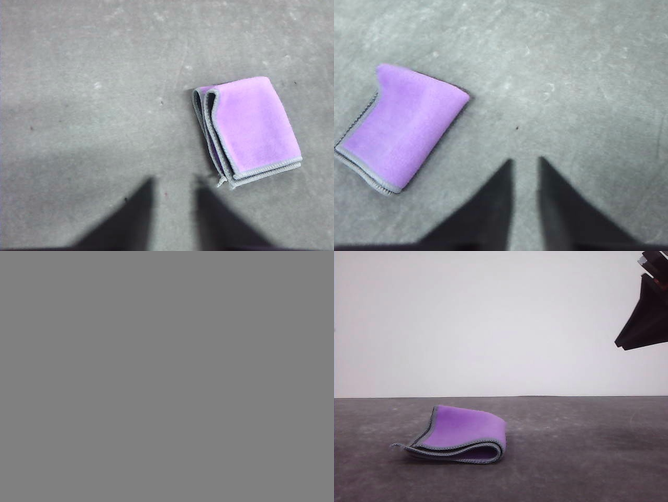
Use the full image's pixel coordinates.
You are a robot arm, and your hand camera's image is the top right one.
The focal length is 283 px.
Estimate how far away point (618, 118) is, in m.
0.27
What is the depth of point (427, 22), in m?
0.43
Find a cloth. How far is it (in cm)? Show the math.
Location: (403, 132)
Edge pixels: (357, 173), (428, 76)
Size in the image = √((428 - 357)² + (173 - 76)²) = 120 px
True size ≈ 12.6 cm
Distance from the camera = focal length × true size / size in the image = 283 × 12.6 / 120 = 29.7 cm
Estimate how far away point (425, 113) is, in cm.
31.4
